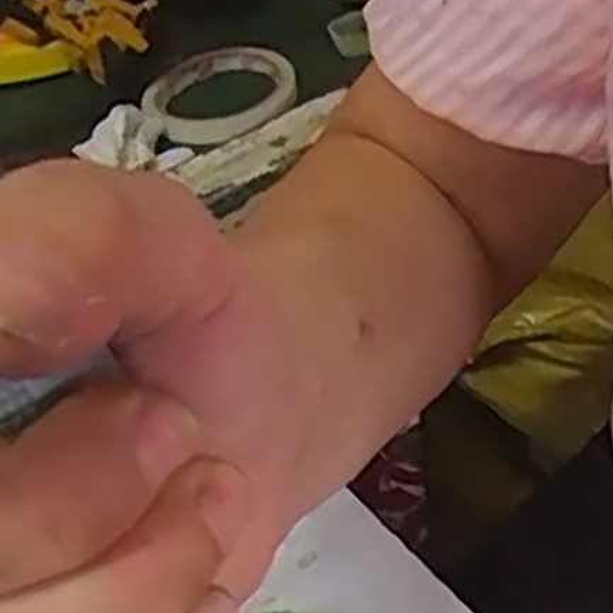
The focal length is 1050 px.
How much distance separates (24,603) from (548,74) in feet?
0.740

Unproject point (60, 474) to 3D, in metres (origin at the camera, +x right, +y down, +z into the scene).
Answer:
(-0.030, 0.021, 0.130)

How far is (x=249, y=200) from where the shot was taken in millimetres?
585

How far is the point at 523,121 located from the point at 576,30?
0.104 feet

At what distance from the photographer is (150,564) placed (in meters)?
0.138

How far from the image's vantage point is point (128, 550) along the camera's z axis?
0.448ft

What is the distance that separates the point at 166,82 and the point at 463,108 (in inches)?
15.63

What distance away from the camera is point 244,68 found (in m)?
0.691

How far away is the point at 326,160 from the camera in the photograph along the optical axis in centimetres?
36.3

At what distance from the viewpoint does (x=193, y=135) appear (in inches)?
24.84

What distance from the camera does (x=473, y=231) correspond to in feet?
1.191

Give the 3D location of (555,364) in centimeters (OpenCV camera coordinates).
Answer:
(16.7, 3.9, 70.0)

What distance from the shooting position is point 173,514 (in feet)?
0.467

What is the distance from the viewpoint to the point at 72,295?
119mm

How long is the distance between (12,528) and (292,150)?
0.481m

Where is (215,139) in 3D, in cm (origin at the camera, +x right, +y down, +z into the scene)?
(-5.3, -9.7, 62.0)

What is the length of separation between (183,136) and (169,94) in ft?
0.187
